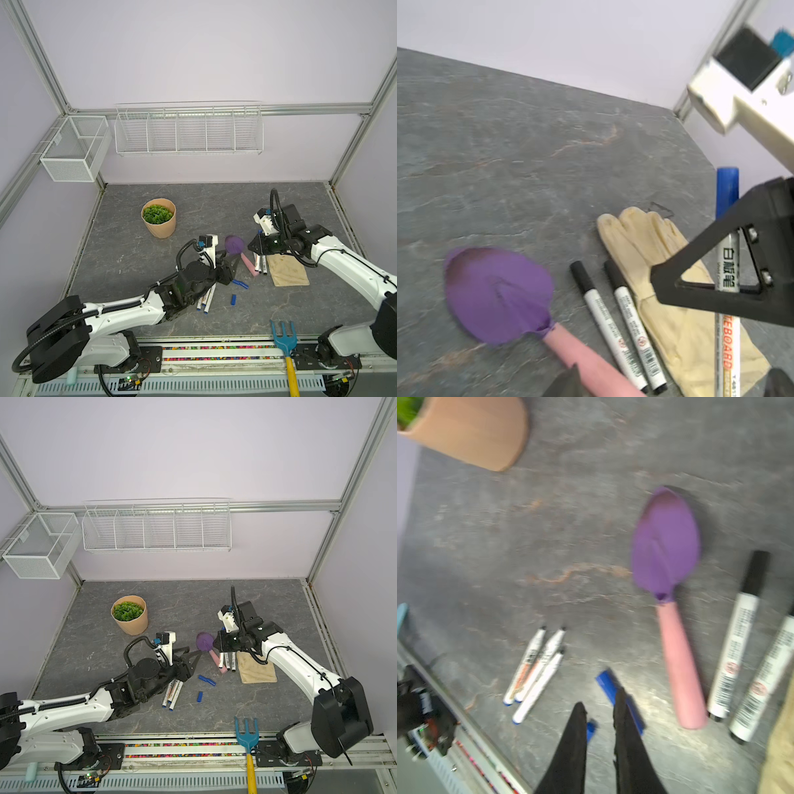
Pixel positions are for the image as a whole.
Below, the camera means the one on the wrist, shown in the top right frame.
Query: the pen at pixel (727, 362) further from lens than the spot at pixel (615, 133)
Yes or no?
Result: no
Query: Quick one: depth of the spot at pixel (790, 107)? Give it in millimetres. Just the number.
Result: 153
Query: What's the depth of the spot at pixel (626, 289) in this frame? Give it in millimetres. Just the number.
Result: 347
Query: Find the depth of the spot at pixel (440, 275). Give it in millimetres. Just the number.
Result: 307
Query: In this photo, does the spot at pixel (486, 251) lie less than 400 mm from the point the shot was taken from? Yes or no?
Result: yes
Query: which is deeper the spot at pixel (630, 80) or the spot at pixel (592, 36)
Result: spot at pixel (630, 80)
